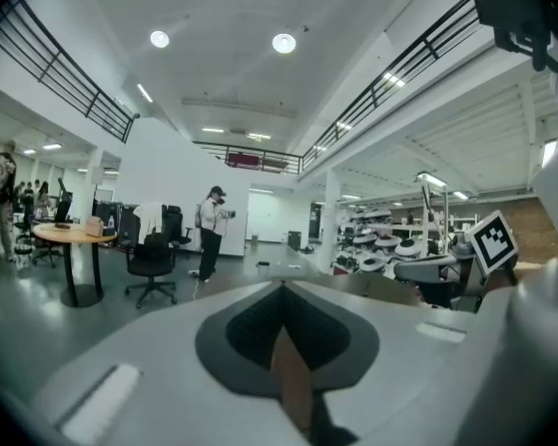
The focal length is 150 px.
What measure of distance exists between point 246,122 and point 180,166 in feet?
16.42

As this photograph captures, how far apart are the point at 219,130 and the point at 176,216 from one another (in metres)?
5.88

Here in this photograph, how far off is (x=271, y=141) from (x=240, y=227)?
6.37 metres

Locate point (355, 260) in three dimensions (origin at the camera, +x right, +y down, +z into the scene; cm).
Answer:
(142.4, 72.7, 260.6)

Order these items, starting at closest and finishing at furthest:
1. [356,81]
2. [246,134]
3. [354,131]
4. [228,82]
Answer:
[354,131], [356,81], [228,82], [246,134]

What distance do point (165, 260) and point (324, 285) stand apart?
186.0 centimetres

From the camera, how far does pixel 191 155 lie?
328.8cm

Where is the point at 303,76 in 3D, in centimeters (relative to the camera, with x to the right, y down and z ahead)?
(76.6, -455.5, 341.8)

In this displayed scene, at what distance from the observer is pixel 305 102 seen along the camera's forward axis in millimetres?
4662

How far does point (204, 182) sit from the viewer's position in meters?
3.44

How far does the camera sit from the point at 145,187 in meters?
3.02

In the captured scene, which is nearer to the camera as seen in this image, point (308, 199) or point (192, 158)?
point (192, 158)

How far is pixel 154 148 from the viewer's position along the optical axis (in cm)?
299.6

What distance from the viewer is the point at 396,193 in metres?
1.57

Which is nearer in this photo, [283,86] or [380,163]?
[380,163]

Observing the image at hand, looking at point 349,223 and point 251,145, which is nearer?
point 349,223

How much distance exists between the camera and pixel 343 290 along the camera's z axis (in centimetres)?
75.5

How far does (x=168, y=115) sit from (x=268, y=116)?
14.483ft

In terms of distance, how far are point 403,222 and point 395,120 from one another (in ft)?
4.26

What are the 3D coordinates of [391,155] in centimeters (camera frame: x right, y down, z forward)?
(229.1, -133.8, 242.7)

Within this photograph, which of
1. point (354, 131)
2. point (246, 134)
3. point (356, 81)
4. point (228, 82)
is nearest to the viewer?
point (354, 131)

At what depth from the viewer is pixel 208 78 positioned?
3745mm

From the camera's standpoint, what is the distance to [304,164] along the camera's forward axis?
549.3 cm
